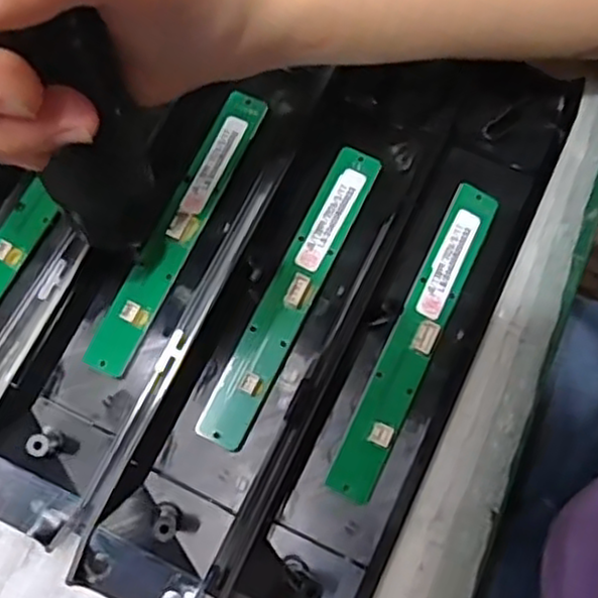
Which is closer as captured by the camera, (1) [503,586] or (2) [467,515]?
(2) [467,515]

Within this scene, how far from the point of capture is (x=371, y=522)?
288 millimetres

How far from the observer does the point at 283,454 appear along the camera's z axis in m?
0.289

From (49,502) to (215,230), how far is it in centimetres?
13.0

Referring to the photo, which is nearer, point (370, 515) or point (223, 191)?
point (370, 515)

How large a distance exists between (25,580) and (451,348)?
0.636ft

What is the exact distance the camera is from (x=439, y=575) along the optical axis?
0.289 meters

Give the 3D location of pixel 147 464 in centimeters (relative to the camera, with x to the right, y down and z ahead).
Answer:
(-6.2, 6.7, 29.6)

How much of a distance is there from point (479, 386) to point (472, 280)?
1.74 inches

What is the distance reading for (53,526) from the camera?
0.287 m

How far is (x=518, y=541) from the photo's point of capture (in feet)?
1.538

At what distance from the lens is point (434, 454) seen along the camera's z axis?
0.982 feet

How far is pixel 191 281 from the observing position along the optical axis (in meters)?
0.311

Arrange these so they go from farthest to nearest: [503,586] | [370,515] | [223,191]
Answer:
[503,586] > [223,191] > [370,515]

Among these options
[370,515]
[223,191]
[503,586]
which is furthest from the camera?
[503,586]

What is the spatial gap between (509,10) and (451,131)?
7.8 centimetres

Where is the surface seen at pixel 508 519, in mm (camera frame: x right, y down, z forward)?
(134, 142, 475)

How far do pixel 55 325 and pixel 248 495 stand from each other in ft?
0.358

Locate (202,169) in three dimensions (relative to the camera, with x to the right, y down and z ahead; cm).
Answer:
(-4.3, -5.8, 32.2)

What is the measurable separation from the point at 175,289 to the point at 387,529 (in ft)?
0.427

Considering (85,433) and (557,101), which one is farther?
(557,101)

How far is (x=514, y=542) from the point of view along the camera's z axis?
1.538 feet

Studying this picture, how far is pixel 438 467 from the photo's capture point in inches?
11.78
